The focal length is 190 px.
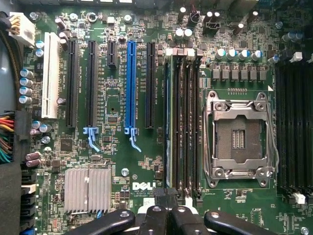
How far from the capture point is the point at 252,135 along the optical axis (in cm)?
21.0

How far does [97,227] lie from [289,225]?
0.747 feet

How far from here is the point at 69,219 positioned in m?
0.20

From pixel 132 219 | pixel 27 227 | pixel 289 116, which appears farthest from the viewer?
pixel 289 116

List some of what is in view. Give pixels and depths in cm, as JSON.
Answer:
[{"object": "socket", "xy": [238, 139], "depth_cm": 20.9}, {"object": "ram", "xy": [170, 117], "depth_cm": 18.9}]

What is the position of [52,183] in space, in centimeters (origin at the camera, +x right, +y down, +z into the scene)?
(-10.9, 6.7, 20.0)

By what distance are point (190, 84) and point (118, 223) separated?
6.42 inches

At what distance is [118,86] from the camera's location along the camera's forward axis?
0.21 meters

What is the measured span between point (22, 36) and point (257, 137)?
0.26 m

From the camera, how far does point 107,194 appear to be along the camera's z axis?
195 millimetres

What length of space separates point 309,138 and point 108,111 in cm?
22.4

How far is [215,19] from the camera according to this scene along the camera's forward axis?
0.688 feet

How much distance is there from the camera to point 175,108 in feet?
0.68

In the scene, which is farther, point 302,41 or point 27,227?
point 302,41

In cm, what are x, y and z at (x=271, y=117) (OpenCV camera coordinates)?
(12.9, -0.3, 21.4)

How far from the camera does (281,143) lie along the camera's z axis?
0.685 feet

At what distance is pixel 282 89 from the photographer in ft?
0.70

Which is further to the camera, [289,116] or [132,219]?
[289,116]
